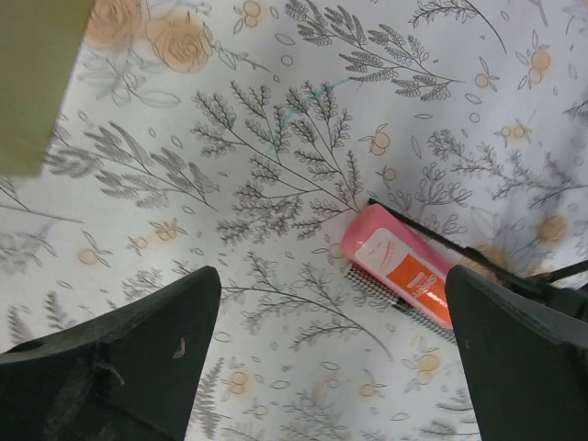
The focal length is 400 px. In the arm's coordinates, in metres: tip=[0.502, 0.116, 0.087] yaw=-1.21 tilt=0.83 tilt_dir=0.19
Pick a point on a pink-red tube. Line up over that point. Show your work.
Pink-red tube: pixel (401, 266)
Going straight down, the gripper lands at: (308, 247)
Offset right in the picture ≈ 0.044 m
Offset up in the picture ≈ -0.007 m
Picture right, in the arm's axes = (cos(yaw), sin(yaw)) = (cos(-1.21), sin(-1.21)) = (0.353, -0.936)
Picture up, in the arm's axes = (-sin(yaw), cos(yaw)) = (0.936, 0.353)
Move = offset right × picture right + offset up × picture up = 0.044 × (0.353, -0.936) + (-0.007) × (0.936, 0.353) = (0.009, -0.044) m
New position = tip + move = (0.502, 0.116) + (0.009, -0.044) = (0.511, 0.072) m
Length of the move = √(0.009² + (-0.044)²) = 0.045 m
Already lined up (within 0.02 m)? 0.045 ≥ 0.02, so no
